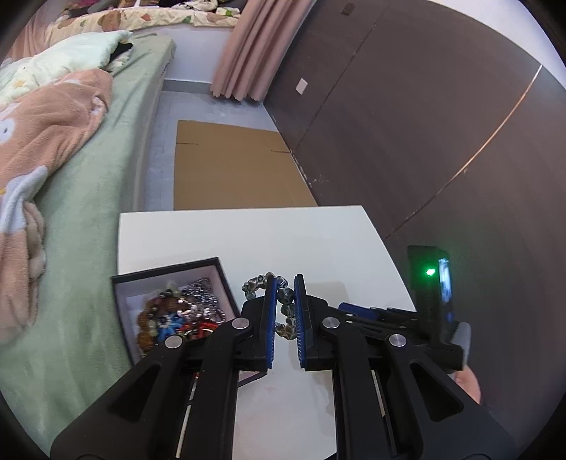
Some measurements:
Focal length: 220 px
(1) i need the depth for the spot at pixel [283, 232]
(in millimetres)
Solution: Somewhere near 324 millimetres.
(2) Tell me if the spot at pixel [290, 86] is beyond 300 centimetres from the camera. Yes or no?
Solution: no
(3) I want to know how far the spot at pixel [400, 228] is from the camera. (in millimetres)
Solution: 725 millimetres.
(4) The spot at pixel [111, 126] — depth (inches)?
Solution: That's 11.8 inches.
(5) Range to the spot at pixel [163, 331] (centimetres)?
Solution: 15.7 centimetres or so.
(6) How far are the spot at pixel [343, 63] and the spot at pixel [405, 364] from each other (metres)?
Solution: Straight line: 1.232 metres.
